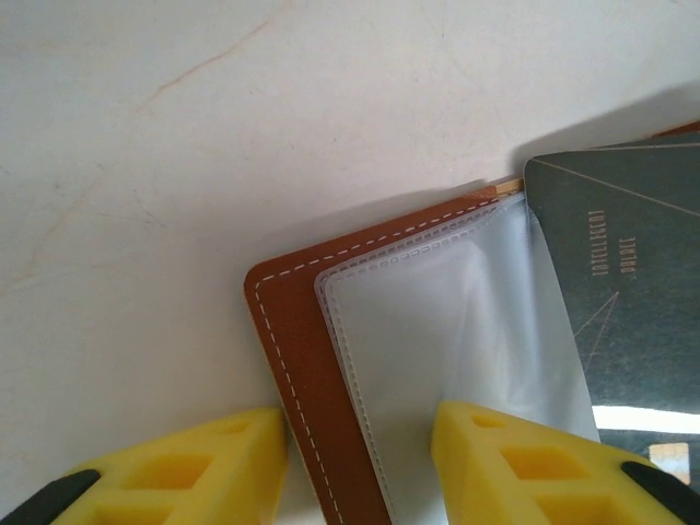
Sideways distance, fingertips to the brown card holder at x=288, y=316 in inches? Use signs: + is right.
-0.5
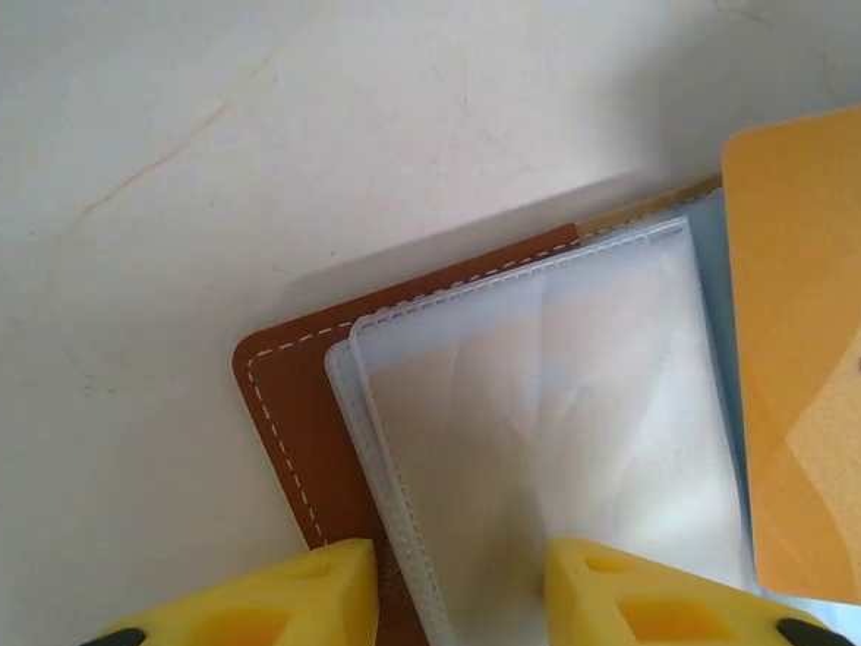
Sideways distance, fingertips to the tan credit card at x=820, y=198 in inches? Positive means right.
1.9
